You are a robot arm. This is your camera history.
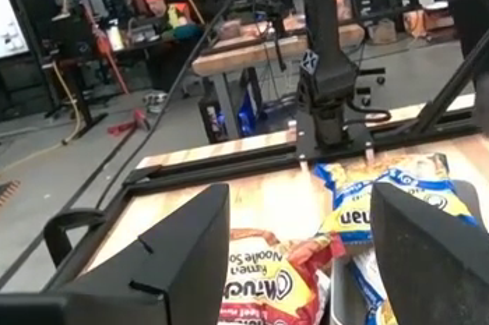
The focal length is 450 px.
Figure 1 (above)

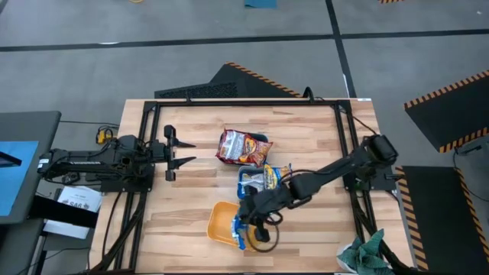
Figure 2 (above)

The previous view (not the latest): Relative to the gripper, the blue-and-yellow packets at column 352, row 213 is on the right.
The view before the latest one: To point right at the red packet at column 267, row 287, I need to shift 0cm to the left and 17cm down.
